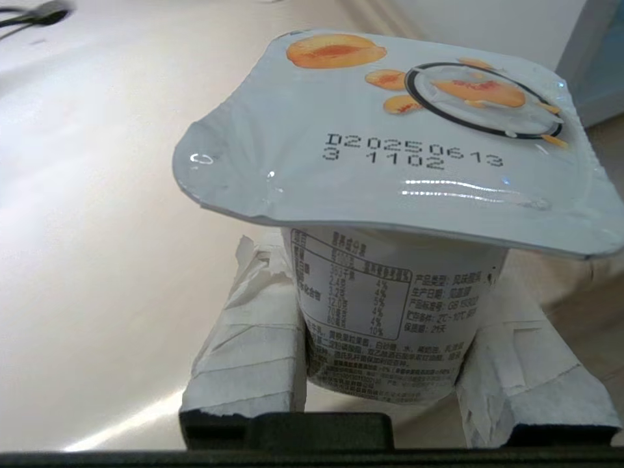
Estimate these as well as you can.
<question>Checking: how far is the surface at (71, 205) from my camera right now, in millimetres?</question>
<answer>406 mm</answer>
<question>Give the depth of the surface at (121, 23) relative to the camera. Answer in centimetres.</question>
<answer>54.4 cm</answer>
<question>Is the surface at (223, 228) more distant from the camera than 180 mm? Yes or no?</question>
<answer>yes</answer>
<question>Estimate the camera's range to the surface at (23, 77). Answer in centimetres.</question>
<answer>51.3 cm</answer>
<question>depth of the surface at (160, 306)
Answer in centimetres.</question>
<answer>34.2 cm</answer>
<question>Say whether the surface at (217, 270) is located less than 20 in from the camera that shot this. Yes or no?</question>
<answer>yes</answer>
